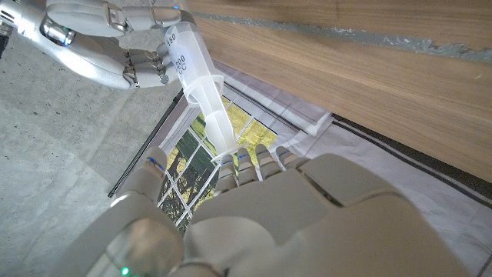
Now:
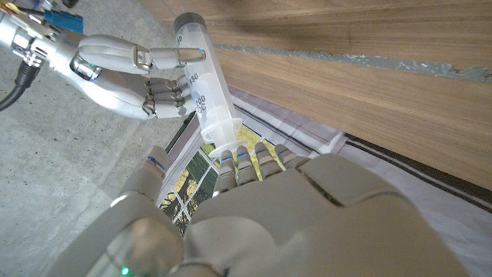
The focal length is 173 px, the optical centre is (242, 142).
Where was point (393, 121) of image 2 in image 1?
[376, 100]
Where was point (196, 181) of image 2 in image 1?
[186, 159]
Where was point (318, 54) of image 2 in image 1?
[307, 27]
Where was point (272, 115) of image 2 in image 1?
[262, 94]
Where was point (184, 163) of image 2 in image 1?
[173, 141]
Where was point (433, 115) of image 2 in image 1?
[413, 93]
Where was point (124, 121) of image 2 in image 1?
[110, 97]
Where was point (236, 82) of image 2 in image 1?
[227, 58]
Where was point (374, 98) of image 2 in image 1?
[360, 76]
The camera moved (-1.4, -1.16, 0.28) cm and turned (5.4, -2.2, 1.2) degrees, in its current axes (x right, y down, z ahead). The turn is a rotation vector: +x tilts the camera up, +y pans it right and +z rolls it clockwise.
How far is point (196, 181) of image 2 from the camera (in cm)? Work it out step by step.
Match in image 1: (186, 159)
Lens distortion: small
Without the rotation = (186, 159) rotated by (-5.4, 2.2, -1.2) degrees = (193, 176)
Disparity in y = 176 - 181 = -5 px, too small to triangulate
Depth by eye ≈ 70.5 cm
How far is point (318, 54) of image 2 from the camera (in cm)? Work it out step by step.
Match in image 1: (307, 27)
Lens distortion: small, but non-square pixels can throw off triangulation
Depth by eye ≈ 29.4 cm
